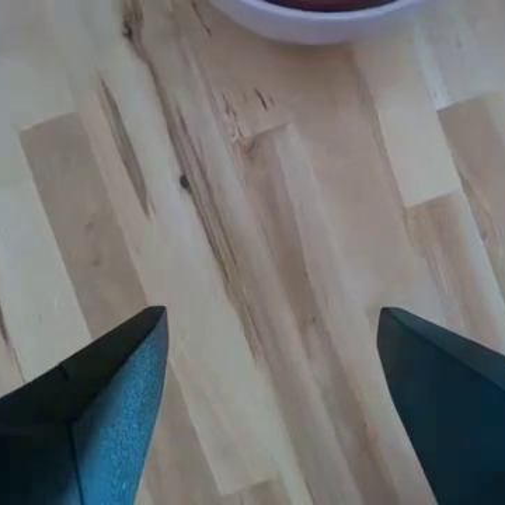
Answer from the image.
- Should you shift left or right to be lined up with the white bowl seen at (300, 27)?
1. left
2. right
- 2
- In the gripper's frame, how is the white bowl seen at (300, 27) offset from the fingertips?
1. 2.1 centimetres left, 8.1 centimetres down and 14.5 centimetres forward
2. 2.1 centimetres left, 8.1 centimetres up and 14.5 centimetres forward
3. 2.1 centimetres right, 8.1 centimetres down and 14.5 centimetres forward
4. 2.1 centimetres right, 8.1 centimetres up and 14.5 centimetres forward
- 4
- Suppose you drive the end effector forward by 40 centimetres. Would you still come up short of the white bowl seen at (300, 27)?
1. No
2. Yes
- 1
